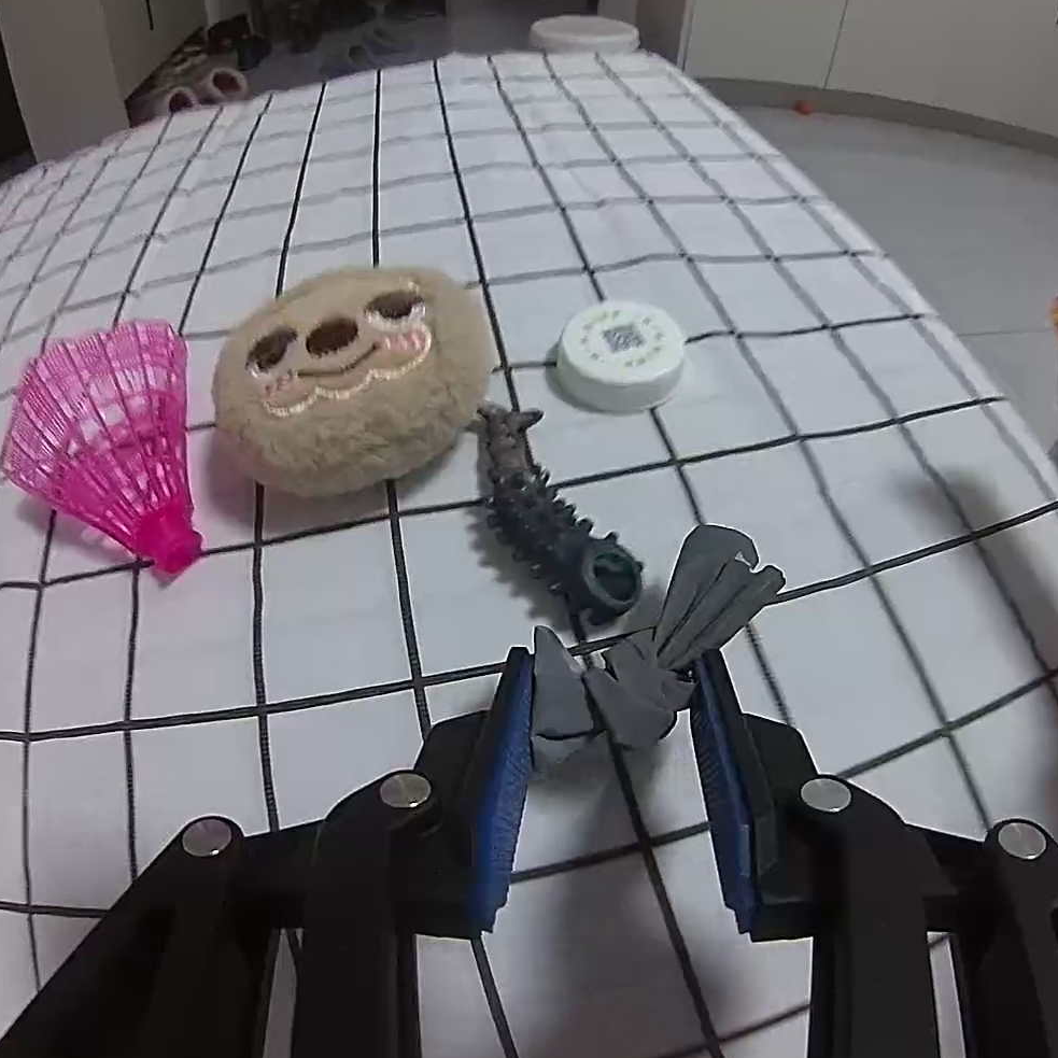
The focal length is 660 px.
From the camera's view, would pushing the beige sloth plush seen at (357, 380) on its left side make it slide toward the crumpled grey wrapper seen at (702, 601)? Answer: Yes.
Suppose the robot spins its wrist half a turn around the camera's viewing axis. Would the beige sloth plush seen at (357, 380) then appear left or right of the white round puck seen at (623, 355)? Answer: Right.
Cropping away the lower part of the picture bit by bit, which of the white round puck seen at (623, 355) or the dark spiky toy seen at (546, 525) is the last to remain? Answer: The white round puck.
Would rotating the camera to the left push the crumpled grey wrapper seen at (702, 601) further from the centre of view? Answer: Yes.
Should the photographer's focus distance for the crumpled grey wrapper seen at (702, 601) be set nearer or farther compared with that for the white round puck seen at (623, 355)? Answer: Nearer.
